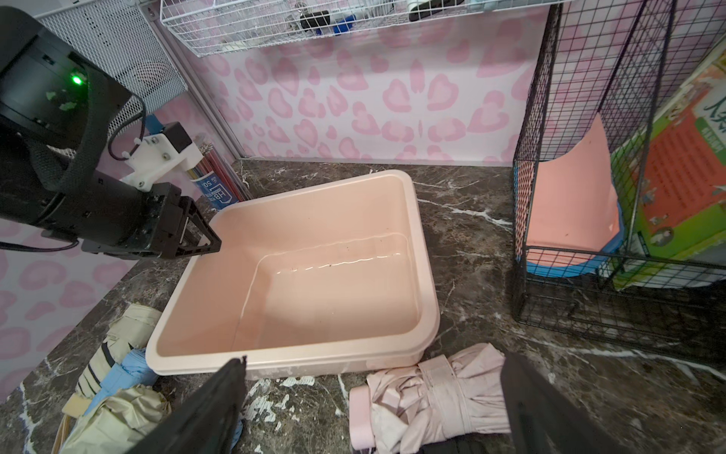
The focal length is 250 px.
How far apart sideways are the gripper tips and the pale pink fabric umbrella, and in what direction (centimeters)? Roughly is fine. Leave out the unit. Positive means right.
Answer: +7
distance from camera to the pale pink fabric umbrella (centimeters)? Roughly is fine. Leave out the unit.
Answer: 25
